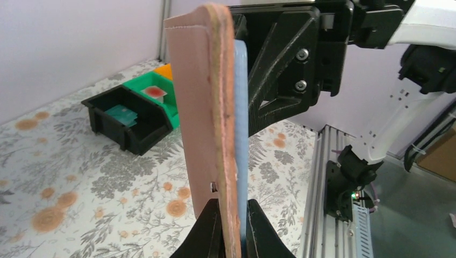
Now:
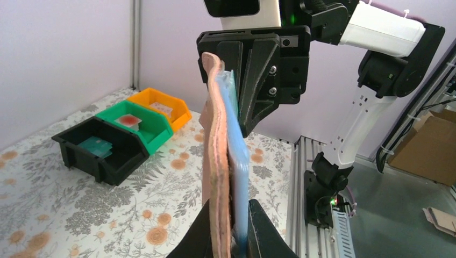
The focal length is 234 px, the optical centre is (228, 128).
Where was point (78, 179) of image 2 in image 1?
[104, 145]
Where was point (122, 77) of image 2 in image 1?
[150, 48]
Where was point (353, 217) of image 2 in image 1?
[373, 214]
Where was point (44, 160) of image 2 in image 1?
[73, 124]
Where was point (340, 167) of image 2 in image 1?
[369, 163]
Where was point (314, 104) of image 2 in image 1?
[345, 93]
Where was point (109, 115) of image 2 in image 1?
[136, 84]
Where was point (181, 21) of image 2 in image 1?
out of view
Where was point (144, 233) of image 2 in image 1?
[165, 204]
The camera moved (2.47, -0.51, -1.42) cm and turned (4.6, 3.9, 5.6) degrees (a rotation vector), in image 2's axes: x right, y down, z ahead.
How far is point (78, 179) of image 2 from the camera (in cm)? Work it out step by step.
In image 1: (104, 145)
Lens distortion: small
Without the rotation = (104, 145) rotated by (-4.6, -3.9, -5.6) degrees = (85, 179)
Parallax in x = 85 - 78 = 7 px, too small to triangulate
Depth by eye ≈ 53.6 cm
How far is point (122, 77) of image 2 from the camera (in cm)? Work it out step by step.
In image 1: (150, 48)
Lens distortion: small
Without the rotation = (150, 48) rotated by (-4.6, -3.9, -5.6) degrees = (127, 75)
Parallax in x = 127 - 122 = 5 px, too small to triangulate
Depth by eye ≈ 91.5 cm
